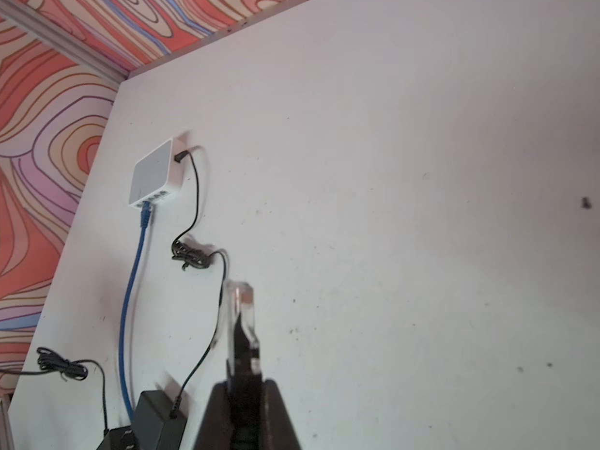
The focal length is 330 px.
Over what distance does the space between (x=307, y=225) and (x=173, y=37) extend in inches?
18.18

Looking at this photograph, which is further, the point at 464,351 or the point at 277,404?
the point at 464,351

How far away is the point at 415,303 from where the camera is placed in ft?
0.687

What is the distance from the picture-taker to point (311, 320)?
24.5 centimetres

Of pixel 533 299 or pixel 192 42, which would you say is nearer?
pixel 533 299

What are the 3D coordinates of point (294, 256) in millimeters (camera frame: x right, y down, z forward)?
(-7, 24, 269)

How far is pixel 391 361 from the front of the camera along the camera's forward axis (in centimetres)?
20.8

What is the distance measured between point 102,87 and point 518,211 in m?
0.821

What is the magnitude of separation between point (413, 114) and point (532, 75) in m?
0.063

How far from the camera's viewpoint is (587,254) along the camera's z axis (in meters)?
0.175

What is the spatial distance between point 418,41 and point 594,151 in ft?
0.427

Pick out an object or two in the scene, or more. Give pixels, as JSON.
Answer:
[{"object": "clear plug", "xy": [240, 306]}]

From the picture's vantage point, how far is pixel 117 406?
0.358 metres

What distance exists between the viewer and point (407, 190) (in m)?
0.231

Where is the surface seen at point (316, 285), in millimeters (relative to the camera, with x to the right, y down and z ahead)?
(9, 42, 250)

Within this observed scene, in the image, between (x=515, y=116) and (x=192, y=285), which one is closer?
(x=515, y=116)

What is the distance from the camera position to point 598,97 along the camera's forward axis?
0.190 metres

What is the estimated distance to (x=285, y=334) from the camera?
0.255 metres
